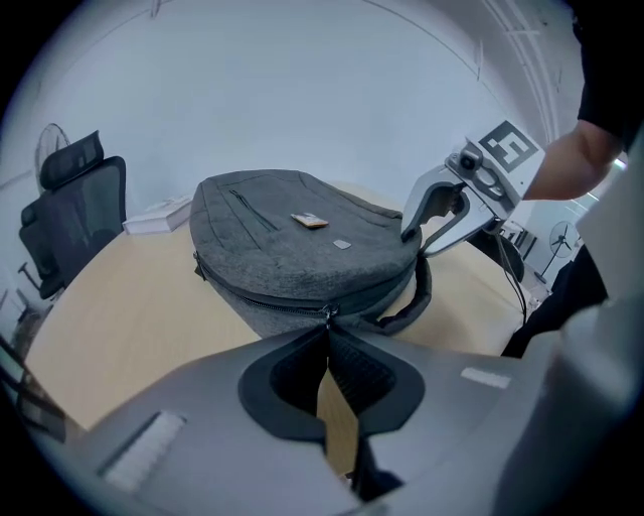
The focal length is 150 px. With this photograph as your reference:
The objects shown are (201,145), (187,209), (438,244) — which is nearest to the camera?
(438,244)

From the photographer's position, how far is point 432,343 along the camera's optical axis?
129 mm

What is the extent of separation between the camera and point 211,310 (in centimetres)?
13.3

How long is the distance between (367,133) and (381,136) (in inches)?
4.03

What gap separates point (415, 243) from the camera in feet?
0.551

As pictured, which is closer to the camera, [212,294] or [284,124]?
[212,294]

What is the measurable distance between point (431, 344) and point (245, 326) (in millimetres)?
192

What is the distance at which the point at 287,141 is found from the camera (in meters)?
0.707

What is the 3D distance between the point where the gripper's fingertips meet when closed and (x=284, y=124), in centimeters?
94.1

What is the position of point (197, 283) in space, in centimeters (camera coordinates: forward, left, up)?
(15.7, 15.6, -3.7)

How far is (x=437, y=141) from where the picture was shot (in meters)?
0.836

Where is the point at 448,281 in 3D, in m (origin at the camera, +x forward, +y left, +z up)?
(0.210, -0.209, -0.046)

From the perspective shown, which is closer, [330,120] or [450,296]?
[450,296]

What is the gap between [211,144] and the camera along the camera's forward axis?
1.979 ft

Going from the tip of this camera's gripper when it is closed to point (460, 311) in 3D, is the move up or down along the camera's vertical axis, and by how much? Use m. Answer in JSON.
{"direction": "down", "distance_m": 0.028}

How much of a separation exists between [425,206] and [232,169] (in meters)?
0.940

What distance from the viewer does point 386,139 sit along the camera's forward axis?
797mm

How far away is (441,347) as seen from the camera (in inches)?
4.91

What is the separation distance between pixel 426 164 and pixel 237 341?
1.431m

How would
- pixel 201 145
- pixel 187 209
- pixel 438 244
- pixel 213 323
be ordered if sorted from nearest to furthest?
pixel 213 323 → pixel 438 244 → pixel 187 209 → pixel 201 145

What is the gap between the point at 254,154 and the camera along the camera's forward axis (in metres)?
0.704

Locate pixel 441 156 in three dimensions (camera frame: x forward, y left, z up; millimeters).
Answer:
(915, -953, 788)

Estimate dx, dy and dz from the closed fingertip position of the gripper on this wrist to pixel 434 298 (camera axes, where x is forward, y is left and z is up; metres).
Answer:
(0.070, -0.147, -0.009)

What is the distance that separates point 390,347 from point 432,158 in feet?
4.669

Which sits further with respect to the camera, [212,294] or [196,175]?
[196,175]

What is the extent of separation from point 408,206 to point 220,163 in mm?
953

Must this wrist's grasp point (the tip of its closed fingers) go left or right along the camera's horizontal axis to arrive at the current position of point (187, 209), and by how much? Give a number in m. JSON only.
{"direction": "left", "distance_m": 0.352}
